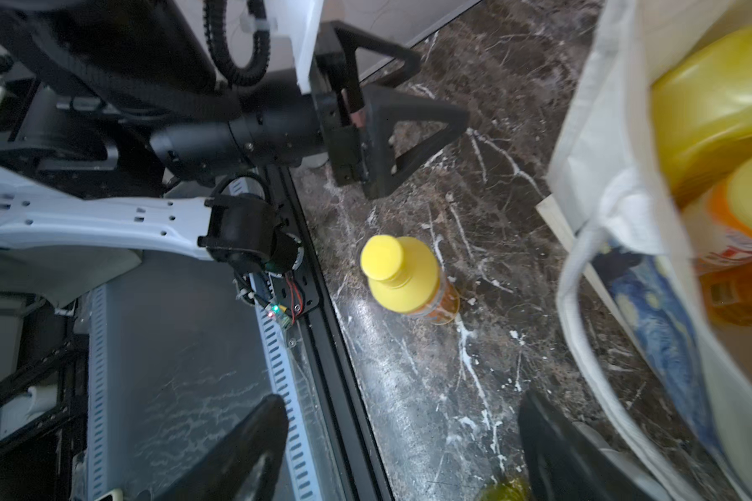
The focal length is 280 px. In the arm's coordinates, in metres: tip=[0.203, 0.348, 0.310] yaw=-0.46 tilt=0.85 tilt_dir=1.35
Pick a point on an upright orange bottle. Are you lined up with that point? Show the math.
Upright orange bottle: at (408, 281)
Where the gripper would land if lowered straight down: (463, 372)
Gap right in the picture ≈ -0.018 m
Gap up in the picture ≈ 0.059 m
Picture right, in the arm's axes = (cos(yaw), sin(yaw)) = (cos(-0.46), sin(-0.46)) = (0.896, -0.444)
Picture up, in the arm's axes = (-sin(yaw), cos(yaw)) = (0.444, 0.896)
Move = gap right × picture right + gap up × picture up = -0.018 × (0.896, -0.444) + 0.059 × (0.444, 0.896) = (0.010, 0.061) m
Target = tip + move = (0.203, 0.348) + (0.010, 0.061) = (0.213, 0.409) m
Distance to move = √(0.010² + 0.061²) = 0.062 m
Lined up (within 0.02 m)? 0.062 ≥ 0.02, so no
